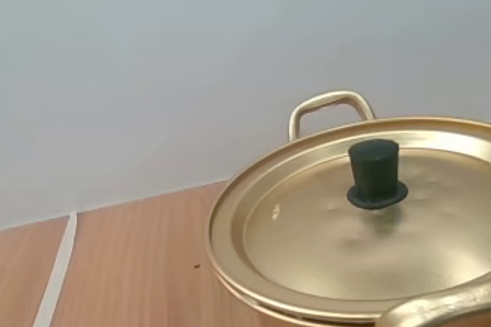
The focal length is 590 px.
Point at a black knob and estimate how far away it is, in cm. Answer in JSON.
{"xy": [375, 189], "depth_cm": 26.8}
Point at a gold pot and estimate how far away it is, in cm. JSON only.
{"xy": [389, 261], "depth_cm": 24.3}
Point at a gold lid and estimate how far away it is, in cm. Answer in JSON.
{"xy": [490, 208], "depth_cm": 25.9}
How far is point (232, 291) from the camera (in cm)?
25.4
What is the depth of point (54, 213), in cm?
51.1
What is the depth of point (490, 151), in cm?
30.1
